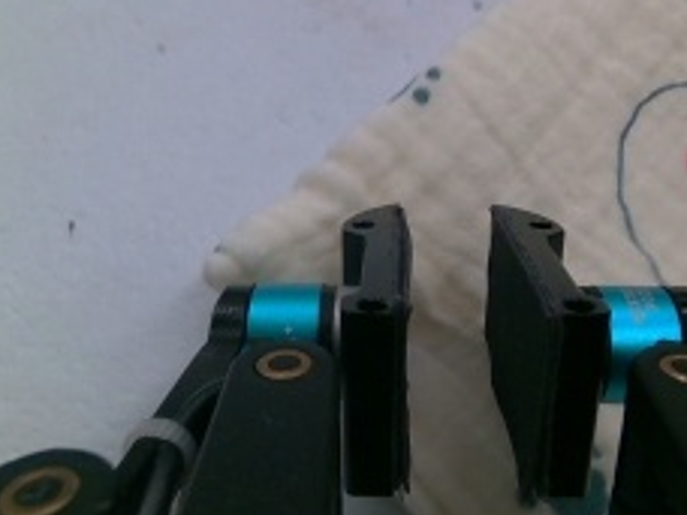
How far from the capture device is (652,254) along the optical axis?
0.106m

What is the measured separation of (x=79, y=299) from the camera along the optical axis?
12.1 centimetres

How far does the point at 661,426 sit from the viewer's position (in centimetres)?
6.1

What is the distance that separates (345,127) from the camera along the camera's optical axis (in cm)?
13.9

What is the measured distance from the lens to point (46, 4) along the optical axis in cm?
15.7

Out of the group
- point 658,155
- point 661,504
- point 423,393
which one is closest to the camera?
point 661,504

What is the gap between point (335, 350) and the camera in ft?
0.255

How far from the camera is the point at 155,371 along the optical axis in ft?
0.377

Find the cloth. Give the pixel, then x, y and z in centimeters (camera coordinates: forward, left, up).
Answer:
(649, 94), at (13.0, -6.3, 3.4)

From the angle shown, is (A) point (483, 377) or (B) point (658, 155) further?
(B) point (658, 155)

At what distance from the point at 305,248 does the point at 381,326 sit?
3.4cm

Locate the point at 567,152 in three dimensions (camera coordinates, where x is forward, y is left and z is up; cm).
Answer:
(11.9, -4.2, 2.0)

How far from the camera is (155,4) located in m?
0.157

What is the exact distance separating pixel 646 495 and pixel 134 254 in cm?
9.5

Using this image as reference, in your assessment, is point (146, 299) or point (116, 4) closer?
point (146, 299)

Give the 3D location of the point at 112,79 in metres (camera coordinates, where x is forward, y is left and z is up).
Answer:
(0.146, 0.051, 0.039)

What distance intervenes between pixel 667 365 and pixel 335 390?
0.116ft
